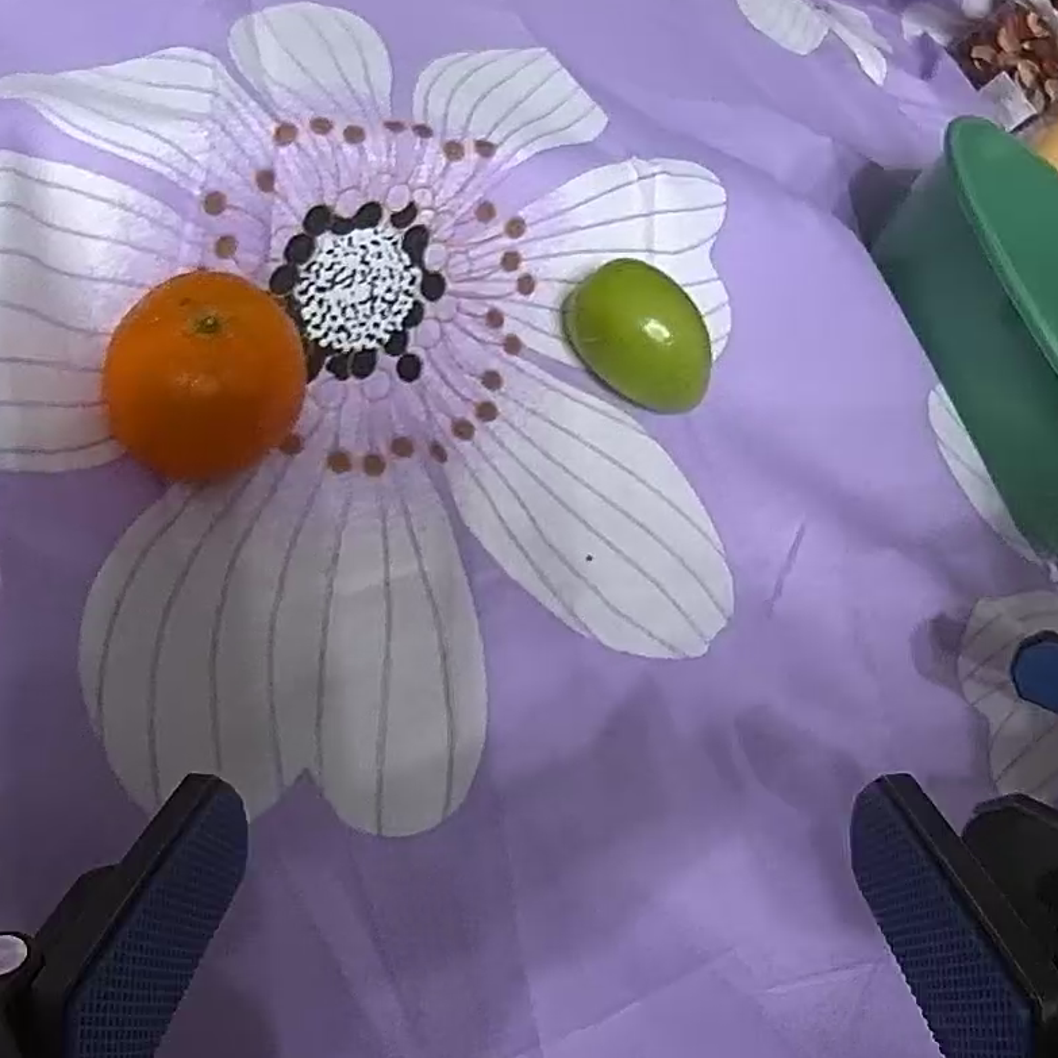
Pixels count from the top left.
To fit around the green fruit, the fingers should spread 4.6 cm.
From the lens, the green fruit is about 21.3 cm away.
